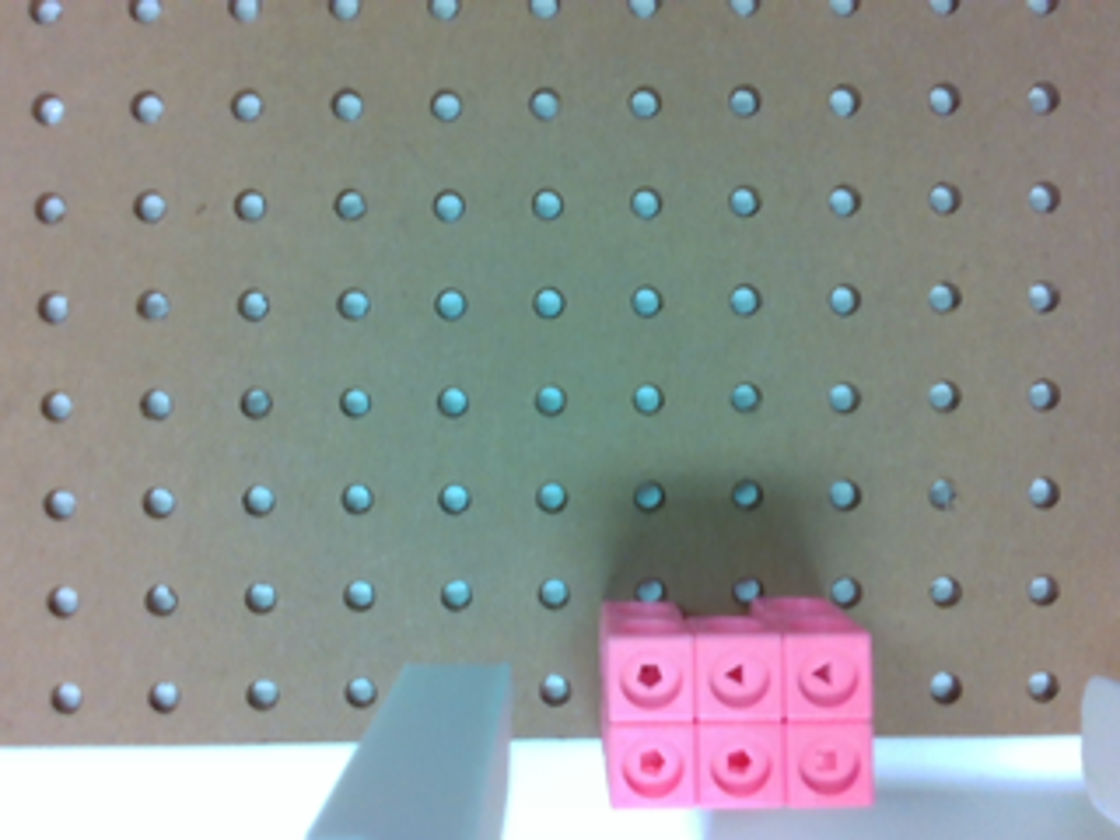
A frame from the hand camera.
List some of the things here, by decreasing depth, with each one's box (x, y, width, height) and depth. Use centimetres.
brown pegboard: [0, 0, 1120, 742]; 27.6 cm
pink cube: [696, 724, 92, 84]; 24.7 cm
pink cube: [602, 721, 94, 87]; 24.7 cm
pink cube: [784, 721, 91, 87]; 24.4 cm
pink cube: [686, 616, 98, 108]; 24.2 cm
pink cube: [780, 612, 95, 109]; 24.1 cm
pink cube: [598, 602, 95, 122]; 24.0 cm

